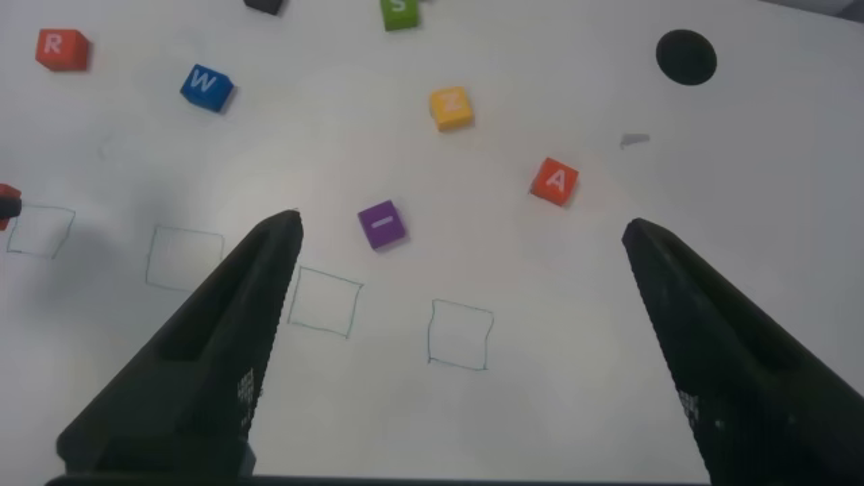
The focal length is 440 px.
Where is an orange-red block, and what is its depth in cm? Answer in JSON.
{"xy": [556, 177], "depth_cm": 36.6}
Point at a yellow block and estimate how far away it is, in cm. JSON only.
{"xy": [448, 100], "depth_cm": 37.3}
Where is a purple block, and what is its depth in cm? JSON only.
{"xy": [380, 218], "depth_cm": 35.0}
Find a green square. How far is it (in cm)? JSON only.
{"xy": [402, 20], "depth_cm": 38.9}
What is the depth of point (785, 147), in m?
0.401
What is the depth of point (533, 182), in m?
0.368
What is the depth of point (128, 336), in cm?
33.7
